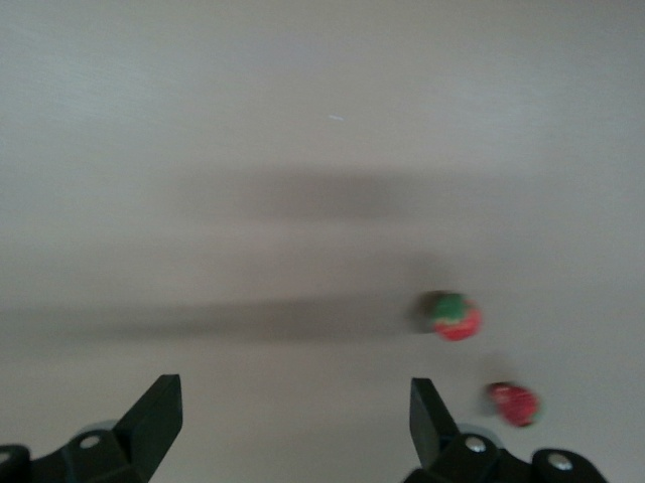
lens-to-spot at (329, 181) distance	24cm
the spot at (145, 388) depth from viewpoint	25cm
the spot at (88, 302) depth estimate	23cm
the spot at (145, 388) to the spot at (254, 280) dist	10cm
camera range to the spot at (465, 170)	26cm
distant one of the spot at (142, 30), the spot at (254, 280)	the spot at (254, 280)
